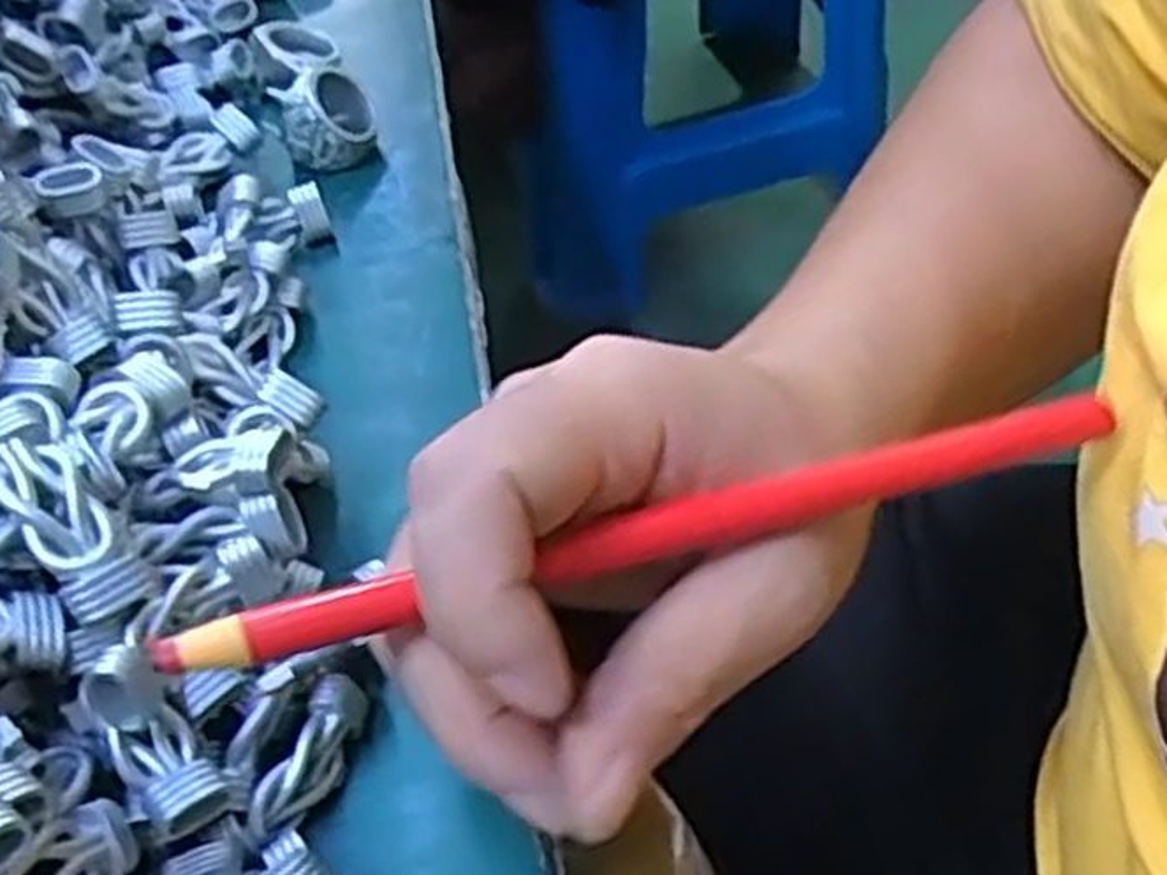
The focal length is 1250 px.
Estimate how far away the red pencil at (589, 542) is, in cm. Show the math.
Opposite edges: (150, 664), (1113, 414)
Actual size parallel to the image plane ≈ 16.8 cm
Size in pixels = √((1113 − 150)² + (664 − 414)²) = 995 px
Depth = focal length × actual size / size in pixels = 1250 × 16.8 / 995 = 21.1 cm
